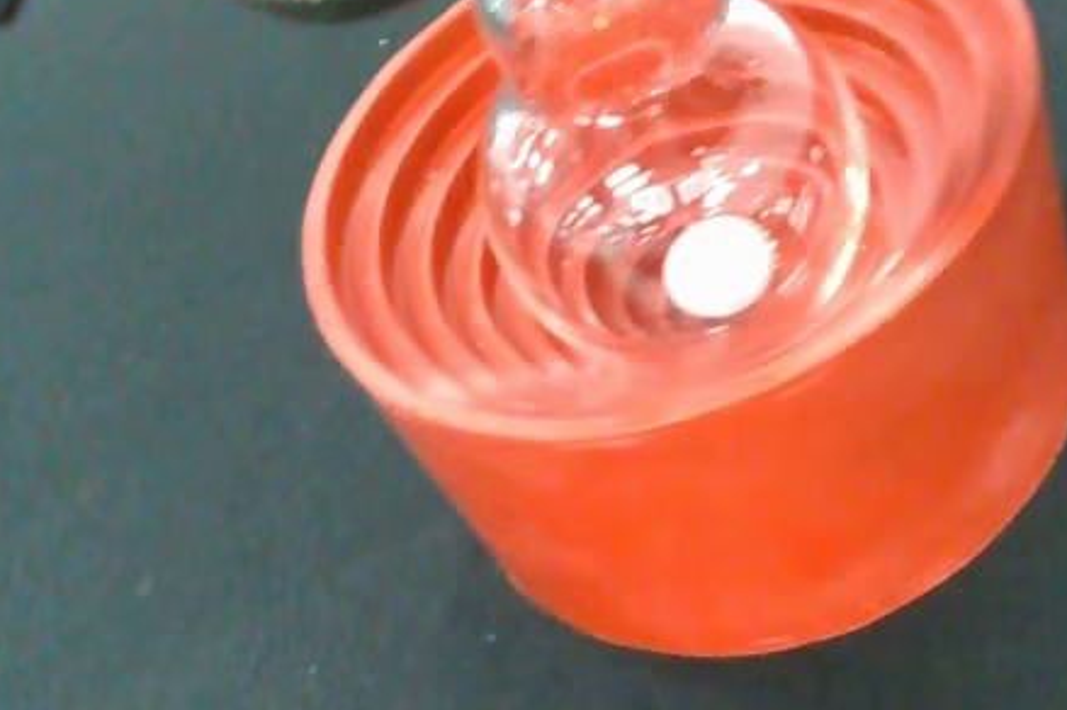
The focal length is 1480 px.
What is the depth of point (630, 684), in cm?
18.9
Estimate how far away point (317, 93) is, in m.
0.295
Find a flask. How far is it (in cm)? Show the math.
Location: (672, 178)
Opposite edges: (483, 145), (865, 132)
Apparent span = sqrt((865 - 483)^2 + (145 - 132)^2) = 382 px
Actual span ≈ 4.4 cm
Distance = focal length * actual span / apparent span = 1480 * 4.4 / 382 = 17.0 cm
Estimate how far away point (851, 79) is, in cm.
18.1
